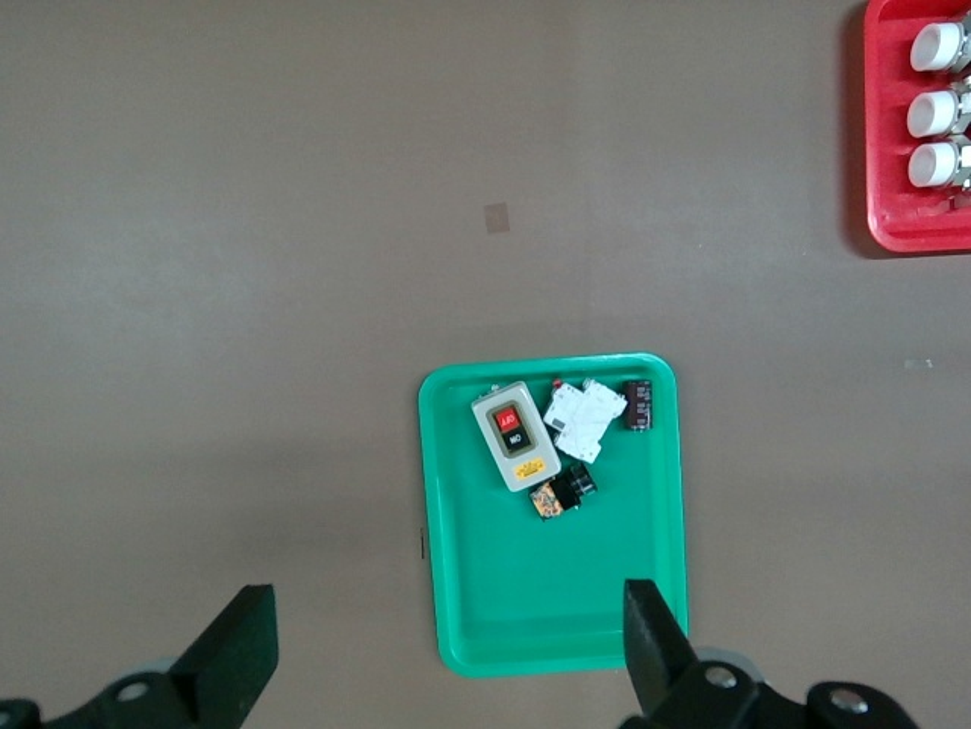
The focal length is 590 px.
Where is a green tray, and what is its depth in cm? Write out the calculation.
Location: (527, 585)
Opposite edges: (544, 359), (566, 671)
Size in pixels = sqrt((566 - 544)^2 + (671 - 359)^2) = 313 px
Real size: about 33.0 cm
Depth = focal length * real size / size in pixels = 590 * 33.0 / 313 = 62.2 cm
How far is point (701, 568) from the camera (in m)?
0.64
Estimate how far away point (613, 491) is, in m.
0.63
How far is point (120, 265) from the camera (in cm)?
61.5
